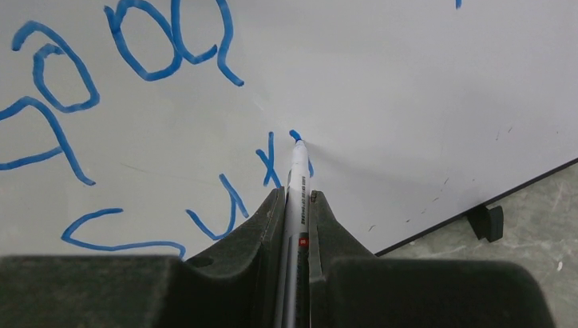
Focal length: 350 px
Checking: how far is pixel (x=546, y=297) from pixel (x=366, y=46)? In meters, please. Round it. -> 0.27
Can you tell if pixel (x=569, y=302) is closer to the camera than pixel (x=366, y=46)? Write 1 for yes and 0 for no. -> 0
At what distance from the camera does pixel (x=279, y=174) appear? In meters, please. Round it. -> 0.20
